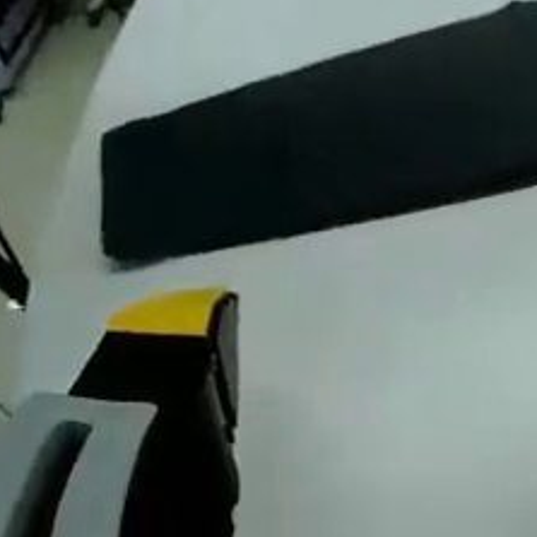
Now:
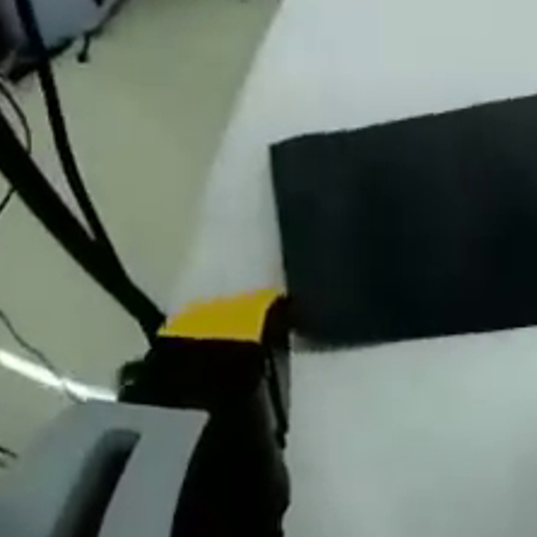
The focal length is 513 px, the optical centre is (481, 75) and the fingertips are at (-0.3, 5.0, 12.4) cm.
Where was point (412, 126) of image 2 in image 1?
[218, 101]
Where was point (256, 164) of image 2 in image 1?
[99, 150]
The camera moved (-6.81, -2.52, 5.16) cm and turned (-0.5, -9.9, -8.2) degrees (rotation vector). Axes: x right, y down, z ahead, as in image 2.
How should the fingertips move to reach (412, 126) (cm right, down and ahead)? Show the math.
Same point in image 1: (218, 101)
Lens distortion: too large to triangulate
Depth ≈ 20.5 cm
Right of the camera = (x − centre x) × depth ÷ focal length = (412 − 481) × 20.5 ÷ 513 = -2.8 cm
Down from the camera = (y − centre y) × depth ÷ focal length = (126 − 75) × 20.5 ÷ 513 = 2.0 cm
From the fingertips = (right, down, depth) − fingertips = (-2.8, 2.0, 20.5) − (-0.3, 5.0, 12.4) = (-2.5, -3.0, 8.1) cm
Between the fingers? no
